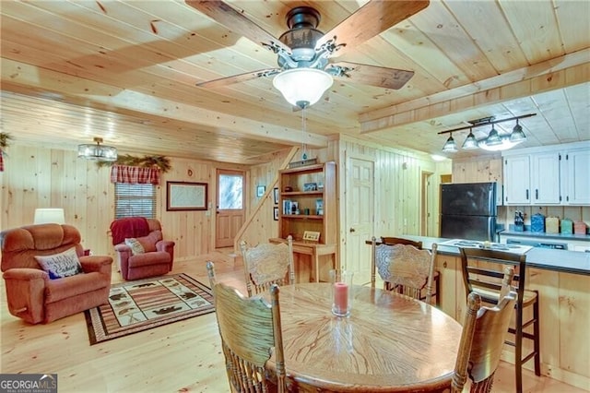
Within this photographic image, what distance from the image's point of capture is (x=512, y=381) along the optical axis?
215 cm

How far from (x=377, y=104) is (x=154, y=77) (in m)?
2.05

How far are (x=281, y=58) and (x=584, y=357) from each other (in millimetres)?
2930

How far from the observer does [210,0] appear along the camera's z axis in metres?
0.98

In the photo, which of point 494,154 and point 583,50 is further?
point 494,154

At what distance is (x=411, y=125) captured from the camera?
11.1ft

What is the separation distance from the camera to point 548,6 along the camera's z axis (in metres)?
1.42

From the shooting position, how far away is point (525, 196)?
15.1ft

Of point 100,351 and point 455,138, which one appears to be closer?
point 100,351

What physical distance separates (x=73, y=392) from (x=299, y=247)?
8.65 ft

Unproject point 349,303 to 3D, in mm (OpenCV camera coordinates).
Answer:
(318, 623, 1675)

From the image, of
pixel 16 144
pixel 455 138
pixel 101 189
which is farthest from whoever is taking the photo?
pixel 101 189

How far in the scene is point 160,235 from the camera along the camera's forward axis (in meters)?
5.58

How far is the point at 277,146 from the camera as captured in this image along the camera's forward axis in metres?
5.30

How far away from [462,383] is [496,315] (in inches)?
8.9

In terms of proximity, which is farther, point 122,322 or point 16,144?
point 16,144

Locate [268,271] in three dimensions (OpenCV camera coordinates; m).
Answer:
(-0.20, 0.58, 2.24)

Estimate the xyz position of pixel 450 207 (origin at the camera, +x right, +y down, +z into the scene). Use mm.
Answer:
(2705, 185, 5023)

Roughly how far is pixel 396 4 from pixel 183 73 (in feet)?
5.62

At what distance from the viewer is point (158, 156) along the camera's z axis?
19.8 feet

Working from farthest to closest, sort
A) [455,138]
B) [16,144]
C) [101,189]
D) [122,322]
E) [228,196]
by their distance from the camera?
1. [228,196]
2. [101,189]
3. [16,144]
4. [455,138]
5. [122,322]

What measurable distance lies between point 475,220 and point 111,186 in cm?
663

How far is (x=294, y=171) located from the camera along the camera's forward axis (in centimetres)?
439
